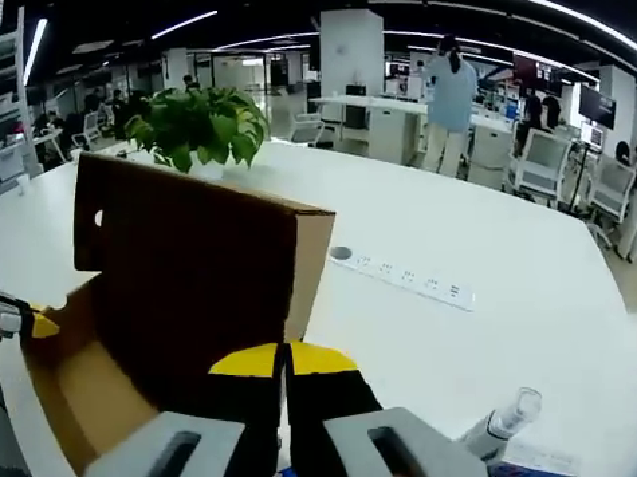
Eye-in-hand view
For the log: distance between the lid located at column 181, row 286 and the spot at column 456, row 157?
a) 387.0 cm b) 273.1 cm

b) 273.1 cm

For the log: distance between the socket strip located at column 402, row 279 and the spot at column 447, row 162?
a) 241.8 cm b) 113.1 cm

a) 241.8 cm

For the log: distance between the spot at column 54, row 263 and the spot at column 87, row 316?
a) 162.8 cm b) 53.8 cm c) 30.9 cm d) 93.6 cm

c) 30.9 cm

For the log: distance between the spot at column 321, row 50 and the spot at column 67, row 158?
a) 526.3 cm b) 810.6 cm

a) 526.3 cm

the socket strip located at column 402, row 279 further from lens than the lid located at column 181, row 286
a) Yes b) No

a) Yes

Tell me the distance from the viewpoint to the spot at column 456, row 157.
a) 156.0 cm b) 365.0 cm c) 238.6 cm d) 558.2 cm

c) 238.6 cm

